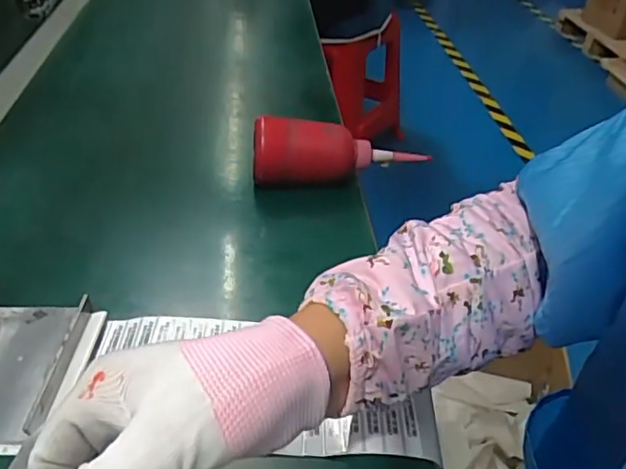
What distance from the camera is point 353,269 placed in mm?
308

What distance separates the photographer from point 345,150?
55.9cm

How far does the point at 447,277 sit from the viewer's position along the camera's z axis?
0.307m

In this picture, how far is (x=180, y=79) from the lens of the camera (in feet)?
3.107

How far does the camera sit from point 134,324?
0.413 metres

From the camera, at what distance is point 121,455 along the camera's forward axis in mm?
211

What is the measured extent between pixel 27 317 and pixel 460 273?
0.310 metres

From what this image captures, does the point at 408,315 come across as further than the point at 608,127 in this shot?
No

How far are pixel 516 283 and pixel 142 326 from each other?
255 mm

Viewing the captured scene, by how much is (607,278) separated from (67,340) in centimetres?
32.5

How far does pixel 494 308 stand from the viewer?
1.029ft

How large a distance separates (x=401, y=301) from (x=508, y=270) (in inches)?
3.07

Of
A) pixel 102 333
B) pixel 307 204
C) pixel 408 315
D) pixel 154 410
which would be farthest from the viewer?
pixel 307 204

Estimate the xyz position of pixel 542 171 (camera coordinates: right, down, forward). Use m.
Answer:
(0.132, -0.036, 0.336)

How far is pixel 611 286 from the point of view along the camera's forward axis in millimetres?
286

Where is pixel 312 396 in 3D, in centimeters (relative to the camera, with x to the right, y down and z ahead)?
(0.0, 7.1, 25.0)

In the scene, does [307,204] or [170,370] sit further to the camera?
[307,204]

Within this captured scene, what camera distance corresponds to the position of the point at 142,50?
0.865 metres

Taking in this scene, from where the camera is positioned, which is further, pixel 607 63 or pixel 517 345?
pixel 607 63

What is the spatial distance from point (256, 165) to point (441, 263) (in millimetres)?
291

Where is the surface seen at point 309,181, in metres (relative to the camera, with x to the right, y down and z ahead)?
(-0.004, -0.052, 0.568)

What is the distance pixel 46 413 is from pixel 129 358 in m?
0.137

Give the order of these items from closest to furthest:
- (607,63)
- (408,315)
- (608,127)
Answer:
1. (408,315)
2. (608,127)
3. (607,63)
